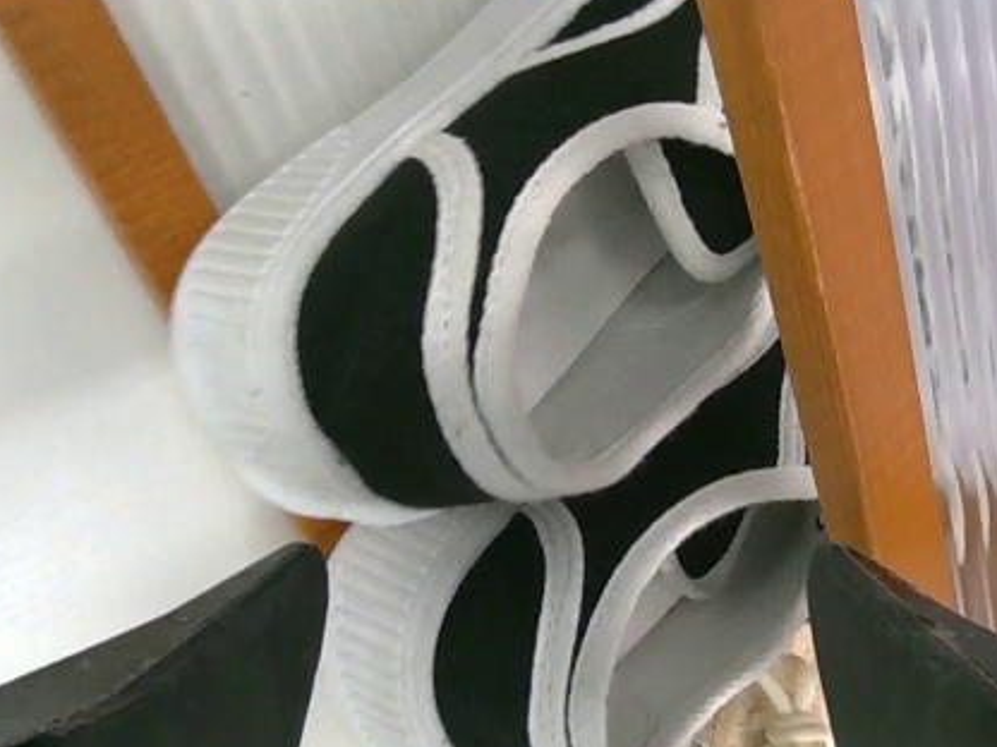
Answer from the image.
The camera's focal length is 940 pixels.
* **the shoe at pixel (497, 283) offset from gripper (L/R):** left by 0.4 inches
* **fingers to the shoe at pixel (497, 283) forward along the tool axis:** 1.5 inches
